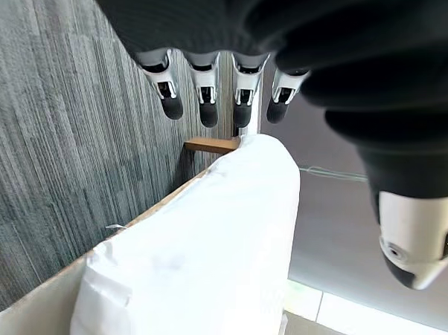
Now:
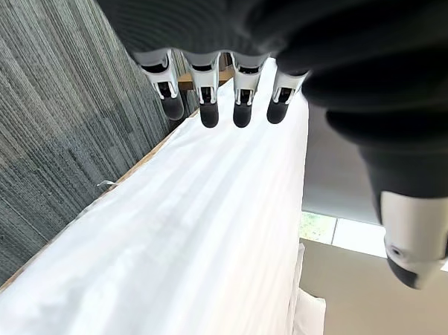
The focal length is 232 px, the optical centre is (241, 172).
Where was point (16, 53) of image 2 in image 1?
[68, 107]
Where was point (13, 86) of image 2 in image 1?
[57, 131]
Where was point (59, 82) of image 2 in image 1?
[95, 132]
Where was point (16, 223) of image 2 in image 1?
[15, 251]
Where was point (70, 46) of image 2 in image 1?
[111, 106]
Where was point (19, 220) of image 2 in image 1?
[20, 249]
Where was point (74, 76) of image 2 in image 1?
[107, 130]
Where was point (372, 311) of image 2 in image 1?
out of view
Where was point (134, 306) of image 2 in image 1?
out of view
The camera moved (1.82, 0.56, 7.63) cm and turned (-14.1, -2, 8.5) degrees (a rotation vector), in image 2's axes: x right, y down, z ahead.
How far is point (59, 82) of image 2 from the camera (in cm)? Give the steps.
Match in image 1: (95, 132)
Lens distortion: small
With the camera's turn undone = (95, 132) rotated by (14.1, 2, -8.5) degrees = (88, 94)
Shift in x = 88 - 59 = 29 px
Pixels from centre = 88 - 241 = -153 px
Depth = (focal length * move right - pixels from centre * move ahead) / shift = (232 * 1.82 - (-153) * 7.63) / 29 = (422.24 - (-1167.39)) / 29 = 1589.63 / 29 = 54.8 cm
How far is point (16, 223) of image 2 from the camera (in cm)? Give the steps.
Match in image 1: (15, 251)
Lens distortion: small
With the camera's turn undone = (15, 251) rotated by (14.1, 2, -8.5) degrees = (53, 218)
Shift in x = 53 - 16 = 37 px
Pixels from centre = 53 - 241 = -188 px
Depth = (focal length * move right - pixels from centre * move ahead) / shift = (232 * 1.82 - (-188) * 7.63) / 37 = (422.24 - (-1434.44)) / 37 = 1856.68 / 37 = 50.2 cm
